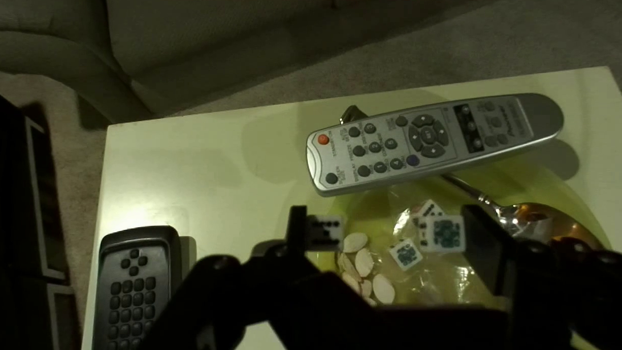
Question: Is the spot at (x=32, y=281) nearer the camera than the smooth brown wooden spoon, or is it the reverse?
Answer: Not found.

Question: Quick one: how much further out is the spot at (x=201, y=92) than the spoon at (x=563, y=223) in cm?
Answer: Around 110.1 cm.

